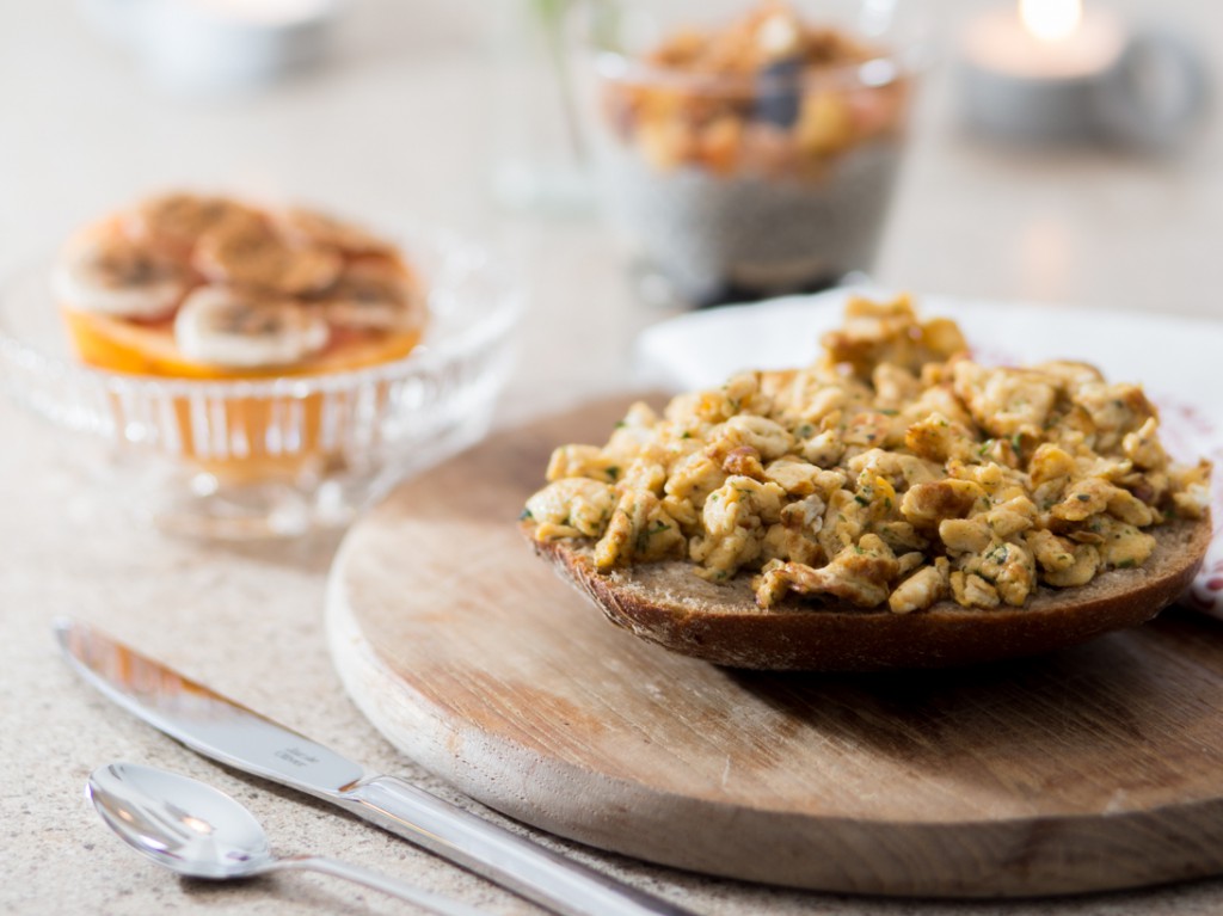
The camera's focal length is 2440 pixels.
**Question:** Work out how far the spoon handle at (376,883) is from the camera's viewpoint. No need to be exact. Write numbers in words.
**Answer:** forty-one centimetres

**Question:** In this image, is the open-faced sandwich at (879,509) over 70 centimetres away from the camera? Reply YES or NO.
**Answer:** NO

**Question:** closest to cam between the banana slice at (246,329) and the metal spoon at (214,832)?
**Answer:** the metal spoon

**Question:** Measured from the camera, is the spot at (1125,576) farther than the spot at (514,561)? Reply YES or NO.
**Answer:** NO

